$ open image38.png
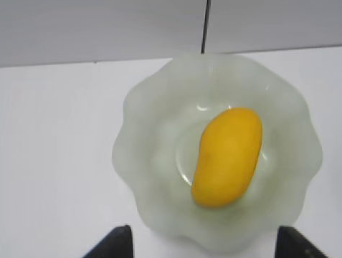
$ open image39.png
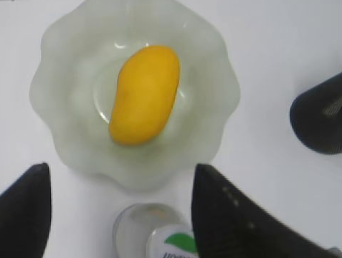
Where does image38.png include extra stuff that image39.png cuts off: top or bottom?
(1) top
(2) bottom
1
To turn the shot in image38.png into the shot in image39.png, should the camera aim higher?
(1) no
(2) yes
1
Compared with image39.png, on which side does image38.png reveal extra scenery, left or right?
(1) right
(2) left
2
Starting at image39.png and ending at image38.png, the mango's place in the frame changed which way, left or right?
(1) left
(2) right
2
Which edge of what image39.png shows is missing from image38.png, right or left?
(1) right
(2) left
1
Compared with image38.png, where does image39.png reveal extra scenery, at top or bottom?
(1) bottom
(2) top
1
